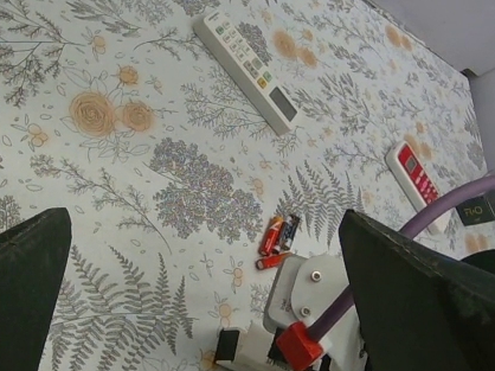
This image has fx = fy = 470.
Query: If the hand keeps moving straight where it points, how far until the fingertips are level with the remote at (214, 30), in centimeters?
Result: It's 32.6 centimeters.
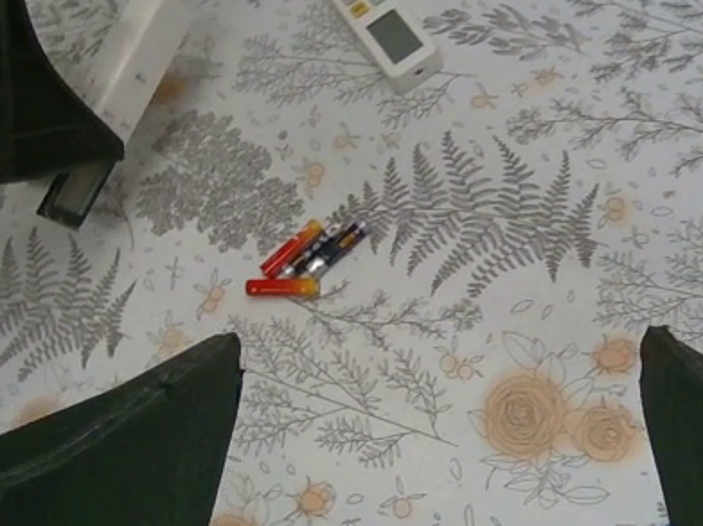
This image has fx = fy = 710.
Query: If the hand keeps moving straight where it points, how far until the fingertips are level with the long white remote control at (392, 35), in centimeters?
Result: It's 30.4 centimeters.
